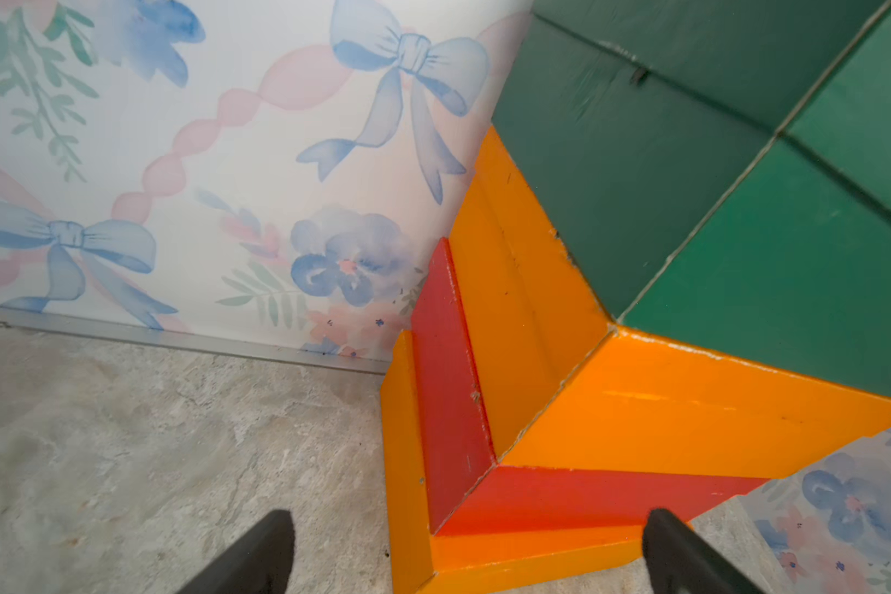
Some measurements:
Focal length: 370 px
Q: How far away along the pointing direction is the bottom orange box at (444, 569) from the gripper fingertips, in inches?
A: 4.3 inches
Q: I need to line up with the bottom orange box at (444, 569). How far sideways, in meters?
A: 0.022 meters to the left
